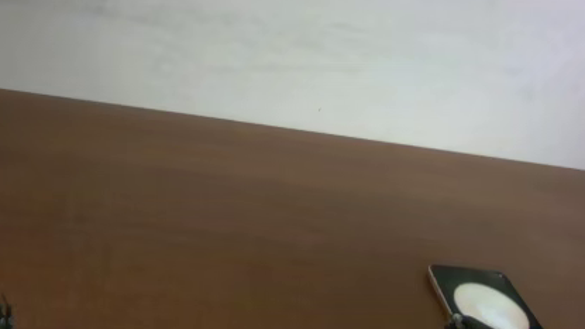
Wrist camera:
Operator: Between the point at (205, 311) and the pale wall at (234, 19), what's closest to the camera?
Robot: the point at (205, 311)
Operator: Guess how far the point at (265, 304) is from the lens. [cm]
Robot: ~34.0 centimetres
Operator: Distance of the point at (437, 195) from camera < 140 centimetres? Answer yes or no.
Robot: yes
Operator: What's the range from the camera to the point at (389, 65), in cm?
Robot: ~61.0 centimetres
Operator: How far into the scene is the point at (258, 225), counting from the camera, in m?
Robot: ~0.427 metres
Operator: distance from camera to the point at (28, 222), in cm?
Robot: ~35.8 centimetres
